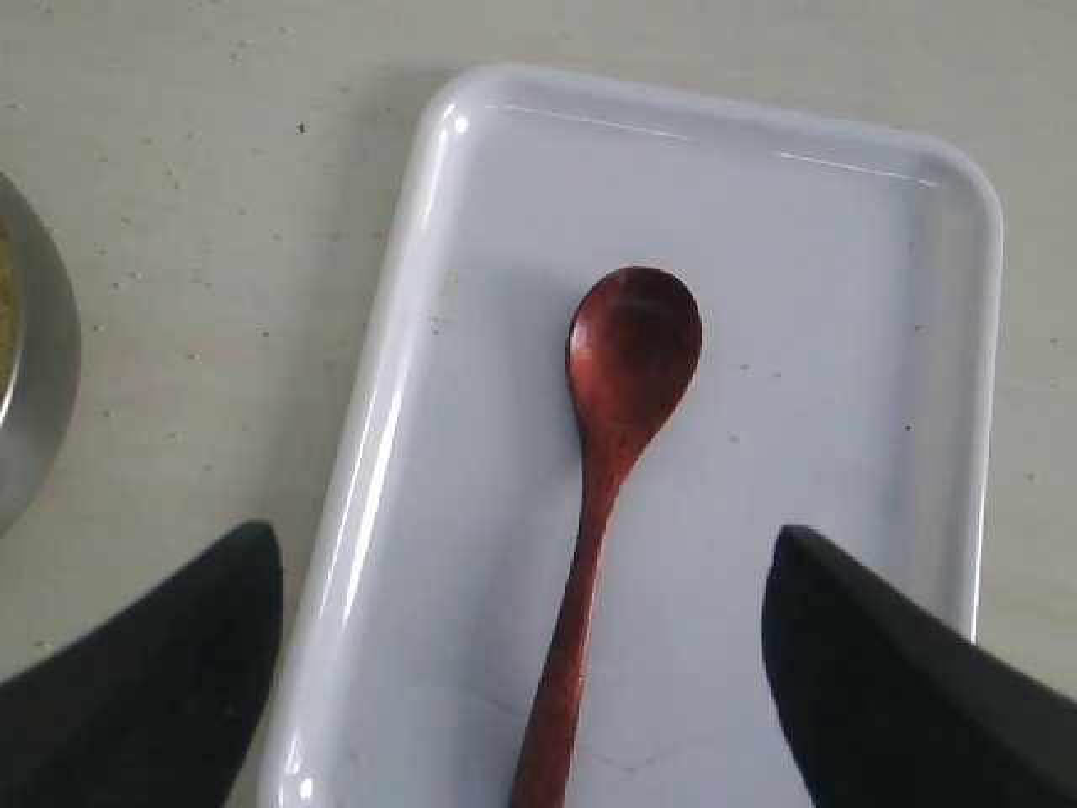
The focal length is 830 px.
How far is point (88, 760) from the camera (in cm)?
6.5
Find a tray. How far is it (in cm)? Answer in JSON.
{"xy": [835, 244], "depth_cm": 29.8}
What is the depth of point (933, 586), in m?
0.267
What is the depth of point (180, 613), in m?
0.090
